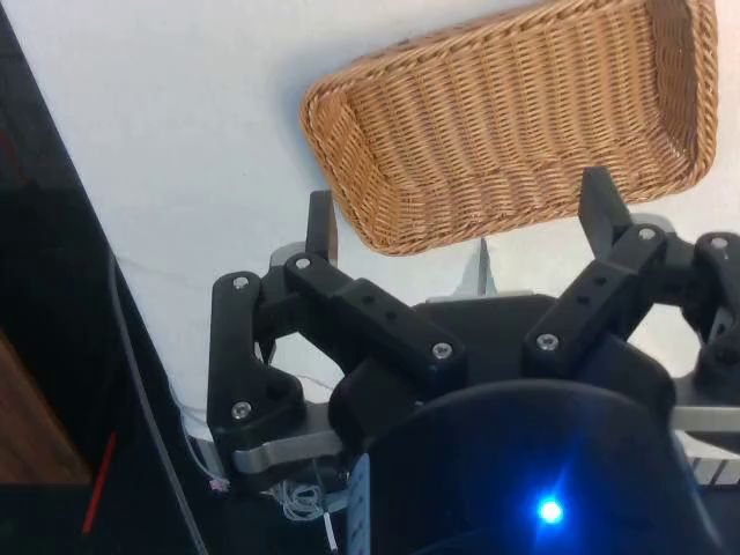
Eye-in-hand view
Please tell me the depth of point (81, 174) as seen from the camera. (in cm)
Approx. 65.6 centimetres
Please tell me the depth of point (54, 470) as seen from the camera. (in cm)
Approx. 108.9 centimetres
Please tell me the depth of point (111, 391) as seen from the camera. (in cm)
Approx. 121.5 centimetres
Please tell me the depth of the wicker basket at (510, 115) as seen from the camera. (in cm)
Approx. 58.6 centimetres
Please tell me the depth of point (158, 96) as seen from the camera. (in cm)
Approx. 59.6 centimetres
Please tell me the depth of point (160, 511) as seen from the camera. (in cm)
Approx. 116.6 centimetres
